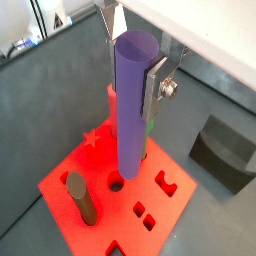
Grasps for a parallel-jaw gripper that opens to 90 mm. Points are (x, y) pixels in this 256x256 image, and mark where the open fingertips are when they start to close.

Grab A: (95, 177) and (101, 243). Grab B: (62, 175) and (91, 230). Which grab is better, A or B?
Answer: B

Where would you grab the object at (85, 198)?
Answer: [[67, 208], [93, 183]]

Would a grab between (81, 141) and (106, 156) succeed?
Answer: Yes

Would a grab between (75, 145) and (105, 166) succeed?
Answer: Yes

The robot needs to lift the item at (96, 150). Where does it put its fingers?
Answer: [[83, 156], [105, 144]]

